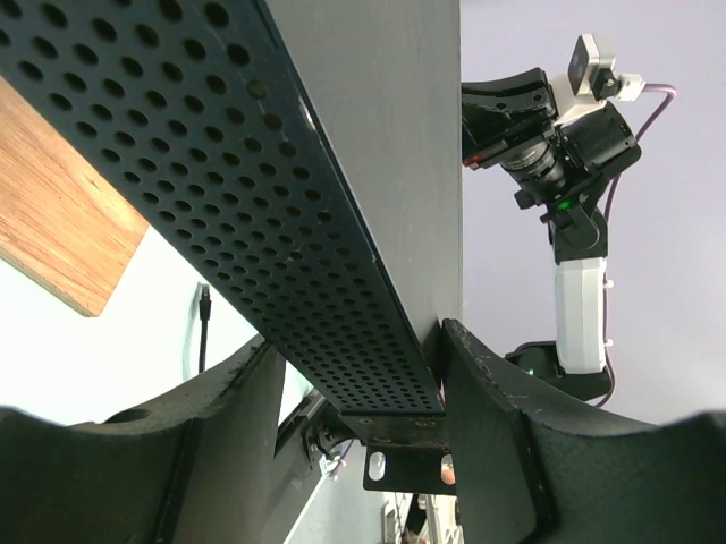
Input: Seen from the camera, which is farther off, the point at (307, 104) or the point at (323, 271)?
a: the point at (307, 104) b: the point at (323, 271)
Output: b
Input: What is the distance between the camera and the point at (705, 180)?
a: 1517 mm b: 5707 mm c: 782 mm d: 2942 mm
Output: c
Input: Say the depth of the point at (14, 397).
a: 295 mm b: 550 mm
Output: a
Input: What's the depth to the point at (487, 124)?
a: 3994 mm b: 907 mm c: 1904 mm d: 432 mm
Output: d
Input: Tell me if the point at (90, 357) is farther away than the point at (221, 206).
a: No b: Yes
Output: b
Input: Judging from the image, how far is the point at (14, 397) from the point at (221, 206)?
a: 649 mm b: 318 mm
Output: b
